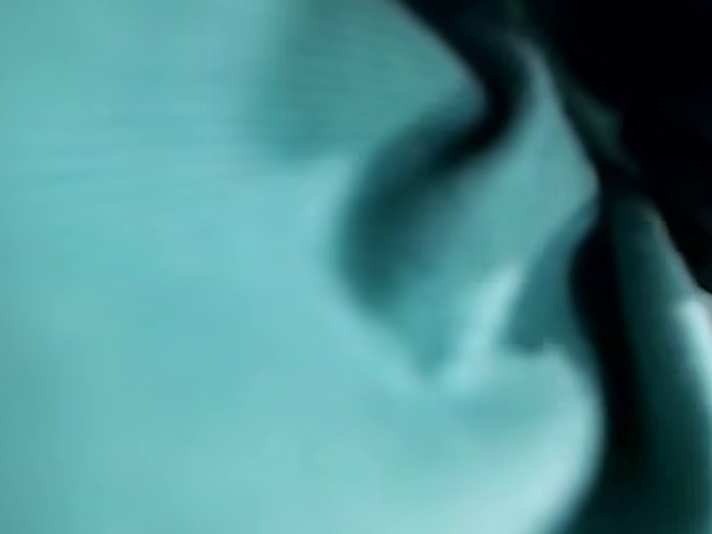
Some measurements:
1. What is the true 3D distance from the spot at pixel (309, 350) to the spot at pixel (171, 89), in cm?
3.4 centimeters
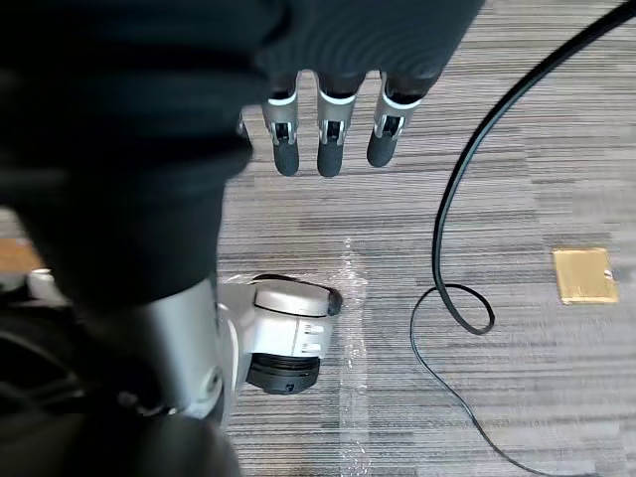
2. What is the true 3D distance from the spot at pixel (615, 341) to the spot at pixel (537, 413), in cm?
23.6 centimeters
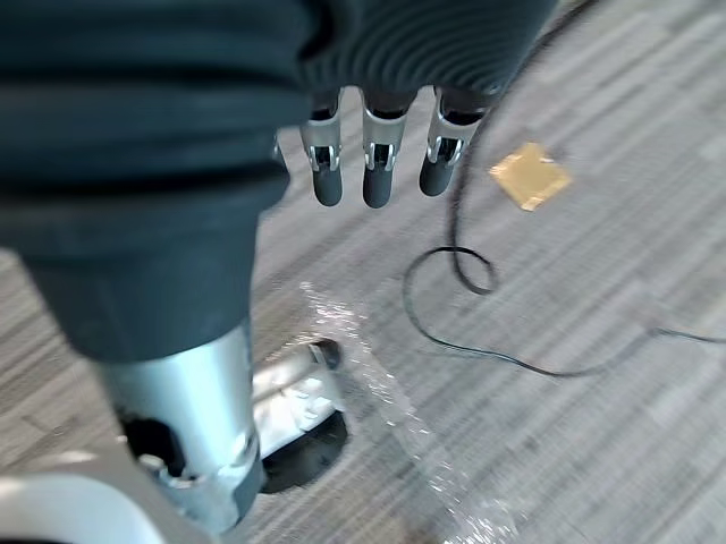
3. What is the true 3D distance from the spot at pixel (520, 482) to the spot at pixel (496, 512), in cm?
6.8 centimeters
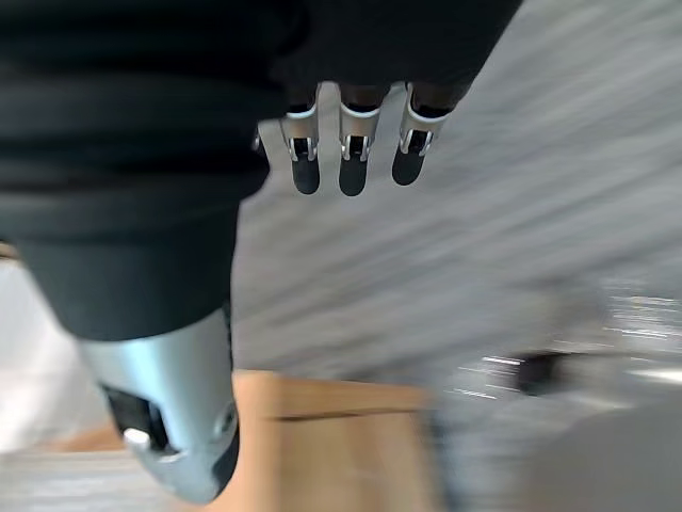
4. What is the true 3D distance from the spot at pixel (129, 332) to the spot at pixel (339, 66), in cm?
7.7 centimeters
